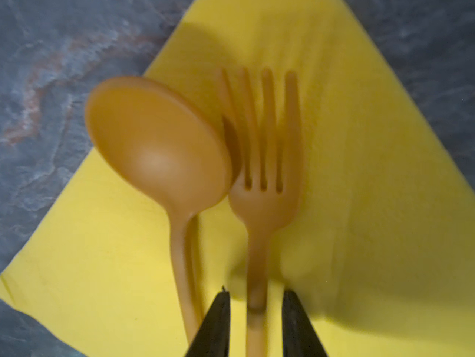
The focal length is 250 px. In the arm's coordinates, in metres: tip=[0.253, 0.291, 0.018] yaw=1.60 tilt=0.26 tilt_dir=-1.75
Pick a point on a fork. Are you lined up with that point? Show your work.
Fork: pixel (264, 194)
Going straight down, the gripper lands at: (252, 306)
Error right in the picture: about 0.004 m
Error up in the picture: about 0.047 m
Picture right, in the arm's axes = (cos(yaw), sin(yaw)) = (cos(1.60), sin(1.60)) = (-0.029, 1.000)
Picture up, in the arm's axes = (-sin(yaw), cos(yaw)) = (-1.000, -0.029)
Move = error right * picture right + error up * picture up = 0.004 * (-0.029, 1.000) + 0.047 * (-1.000, -0.029) = (-0.047, 0.003) m
Goal = tip + move = (0.253, 0.291) + (-0.047, 0.003) = (0.206, 0.294) m
Distance to move = sqrt((-0.047)^2 + 0.003^2) = 0.047 m
Lined up (within 0.02 m)? 0.047 >= 0.02, so no
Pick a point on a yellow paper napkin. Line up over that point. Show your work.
Yellow paper napkin: pixel (398, 263)
Going straight down, the gripper lands at: (252, 306)
Error right in the picture: about 0.046 m
Error up in the picture: about 0.026 m
Picture right, in the arm's axes = (cos(yaw), sin(yaw)) = (cos(1.60), sin(1.60)) = (-0.029, 1.000)
Picture up, in the arm's axes = (-sin(yaw), cos(yaw)) = (-1.000, -0.029)
Move = error right * picture right + error up * picture up = 0.046 * (-0.029, 1.000) + 0.026 * (-1.000, -0.029) = (-0.027, 0.045) m
Goal = tip + move = (0.253, 0.291) + (-0.027, 0.045) = (0.226, 0.336) m
Distance to move = sqrt((-0.027)^2 + 0.045^2) = 0.052 m
Lined up before the move (within 0.02 m)? 0.052 >= 0.02, so no
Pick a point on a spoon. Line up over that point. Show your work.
Spoon: pixel (153, 136)
Going straight down, the gripper lands at: (252, 306)
Error right in the picture: about -0.025 m
Error up in the picture: about 0.063 m
Picture right, in the arm's axes = (cos(yaw), sin(yaw)) = (cos(1.60), sin(1.60)) = (-0.029, 1.000)
Picture up, in the arm's axes = (-sin(yaw), cos(yaw)) = (-1.000, -0.029)
Move = error right * picture right + error up * picture up = -0.025 * (-0.029, 1.000) + 0.063 * (-1.000, -0.029) = (-0.062, -0.027) m
Goal = tip + move = (0.253, 0.291) + (-0.062, -0.027) = (0.191, 0.264) m
Distance to move = sqrt((-0.062)^2 + (-0.027)^2) = 0.068 m
Lined up before the move (within 0.02 m)? 0.068 >= 0.02, so no
